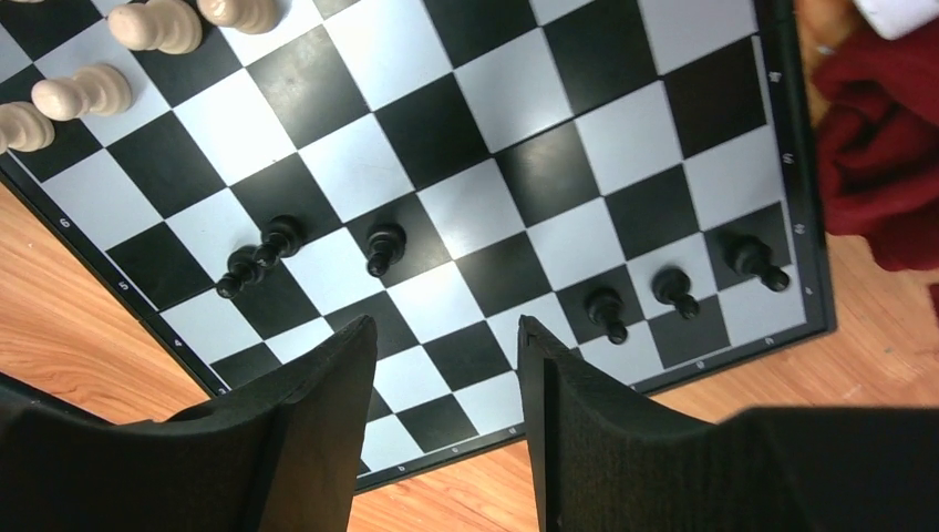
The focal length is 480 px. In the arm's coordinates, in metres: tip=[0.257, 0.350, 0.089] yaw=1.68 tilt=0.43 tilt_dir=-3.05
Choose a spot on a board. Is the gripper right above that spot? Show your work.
Board: pixel (571, 135)
Where the gripper would land: (449, 260)
Error right in the picture ≈ 0.045 m
Error up in the picture ≈ 0.050 m
Picture right, in the arm's axes = (cos(yaw), sin(yaw)) = (cos(1.68), sin(1.68)) = (-0.109, 0.994)
Picture up, in the arm's axes = (-sin(yaw), cos(yaw)) = (-0.994, -0.109)
Move = error right × picture right + error up × picture up = 0.045 × (-0.109, 0.994) + 0.050 × (-0.994, -0.109) = (-0.055, 0.039) m
Target = tip + move = (0.257, 0.350) + (-0.055, 0.039) = (0.202, 0.389) m
Distance to move = √((-0.055)² + 0.039²) = 0.067 m
Lined up (within 0.02 m)? 0.067 ≥ 0.02, so no
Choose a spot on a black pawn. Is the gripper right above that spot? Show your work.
Black pawn: pixel (670, 283)
Where the gripper would land: (449, 260)
Error right in the picture ≈ 0.091 m
Error up in the picture ≈ -0.008 m
Picture right, in the arm's axes = (cos(yaw), sin(yaw)) = (cos(1.68), sin(1.68)) = (-0.109, 0.994)
Picture up, in the arm's axes = (-sin(yaw), cos(yaw)) = (-0.994, -0.109)
Move = error right × picture right + error up × picture up = 0.091 × (-0.109, 0.994) + (-0.008) × (-0.994, -0.109) = (-0.002, 0.091) m
Target = tip + move = (0.257, 0.350) + (-0.002, 0.091) = (0.255, 0.441) m
Distance to move = √((-0.002)² + 0.091²) = 0.091 m
Lined up (within 0.02 m)? 0.091 ≥ 0.02, so no
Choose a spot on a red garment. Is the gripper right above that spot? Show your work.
Red garment: pixel (878, 78)
Where the gripper would land: (449, 260)
Error right in the picture ≈ 0.138 m
Error up in the picture ≈ 0.071 m
Picture right, in the arm's axes = (cos(yaw), sin(yaw)) = (cos(1.68), sin(1.68)) = (-0.109, 0.994)
Picture up, in the arm's axes = (-sin(yaw), cos(yaw)) = (-0.994, -0.109)
Move = error right × picture right + error up × picture up = 0.138 × (-0.109, 0.994) + 0.071 × (-0.994, -0.109) = (-0.086, 0.129) m
Target = tip + move = (0.257, 0.350) + (-0.086, 0.129) = (0.171, 0.479) m
Distance to move = √((-0.086)² + 0.129²) = 0.155 m
Lined up (within 0.02 m)? 0.155 ≥ 0.02, so no
